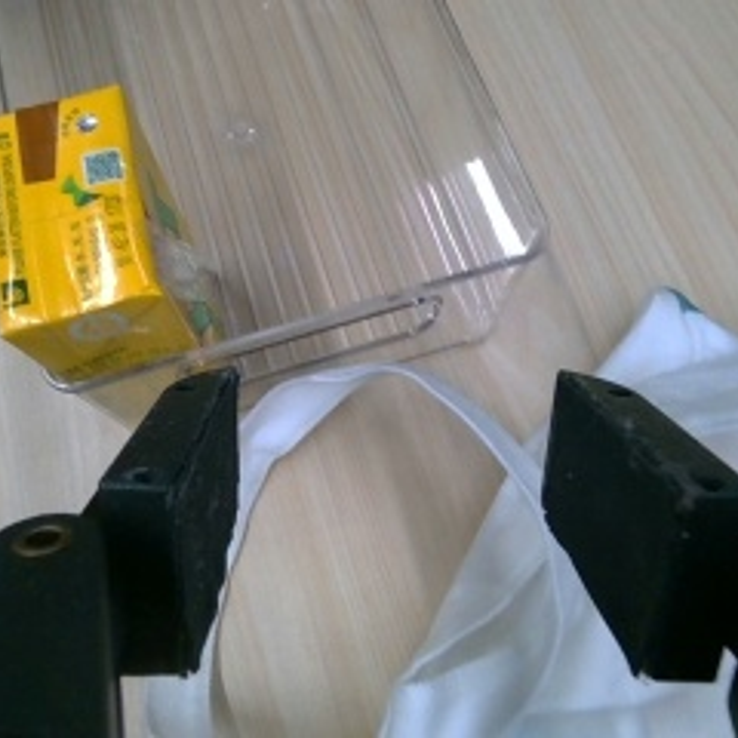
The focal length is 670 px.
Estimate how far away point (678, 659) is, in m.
0.075
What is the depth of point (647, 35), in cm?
31.8
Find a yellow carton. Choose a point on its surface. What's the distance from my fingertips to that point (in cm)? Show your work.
Where the fingertips would meet: pixel (381, 407), depth: about 11.2 cm
Yellow carton: pixel (81, 207), depth: about 16.5 cm
Forward = object depth - fingertip depth = 16.5 - 11.2 = 5.3 cm
Right of the fingertips: about -7.0 cm
Down from the fingertips: about -4.6 cm
Distance = sqrt(forward^2 + right^2 + down^2) = sqrt(5.3^2 + (-7.0)^2 + (-4.6)^2) = 9.9 cm
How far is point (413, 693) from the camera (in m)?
0.184
